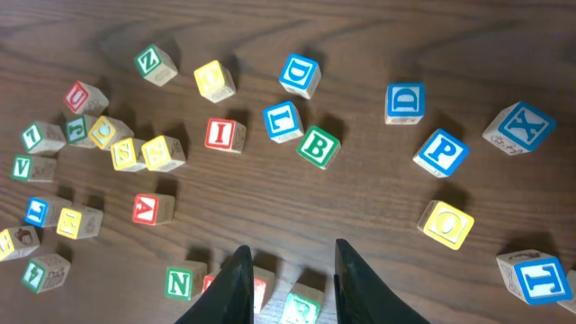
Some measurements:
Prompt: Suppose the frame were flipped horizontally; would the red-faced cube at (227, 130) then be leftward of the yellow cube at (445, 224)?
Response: No.

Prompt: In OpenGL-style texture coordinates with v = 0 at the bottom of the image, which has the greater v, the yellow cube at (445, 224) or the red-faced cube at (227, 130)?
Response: The red-faced cube.

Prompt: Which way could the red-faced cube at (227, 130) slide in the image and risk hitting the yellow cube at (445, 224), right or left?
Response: Right.

